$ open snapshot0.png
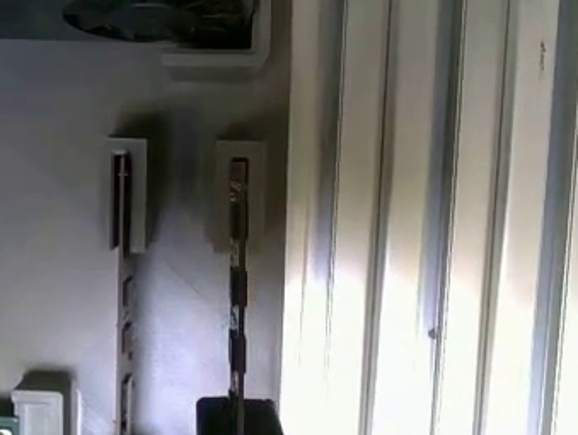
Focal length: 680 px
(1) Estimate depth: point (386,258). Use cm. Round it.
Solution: 24 cm from the camera.
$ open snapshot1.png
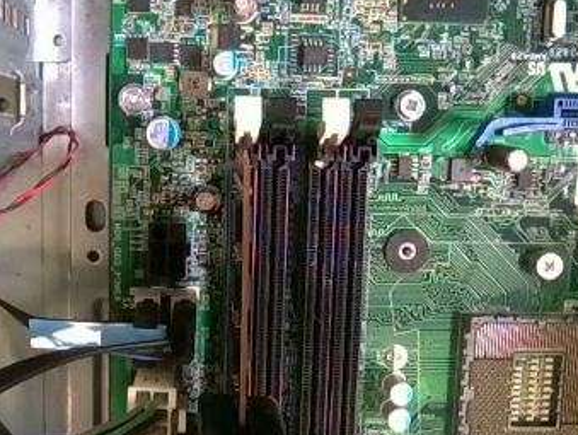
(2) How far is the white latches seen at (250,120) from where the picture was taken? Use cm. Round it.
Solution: I'd estimate 16 cm.
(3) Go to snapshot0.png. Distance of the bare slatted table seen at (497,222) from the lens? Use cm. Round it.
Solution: I'd estimate 24 cm.
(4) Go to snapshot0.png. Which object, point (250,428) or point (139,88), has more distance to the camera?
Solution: point (139,88)
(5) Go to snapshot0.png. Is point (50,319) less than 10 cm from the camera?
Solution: No.
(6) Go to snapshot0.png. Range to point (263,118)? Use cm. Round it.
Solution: Roughly 23 cm from the viewpoint.
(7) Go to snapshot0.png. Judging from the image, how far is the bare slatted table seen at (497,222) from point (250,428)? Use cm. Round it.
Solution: That's roughly 13 cm.
